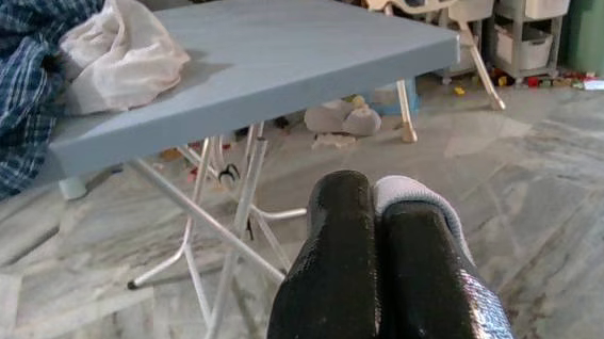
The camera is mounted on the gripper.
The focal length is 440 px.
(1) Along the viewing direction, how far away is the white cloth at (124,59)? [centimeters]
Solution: around 54.6 cm
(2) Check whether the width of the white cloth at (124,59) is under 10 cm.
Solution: nope
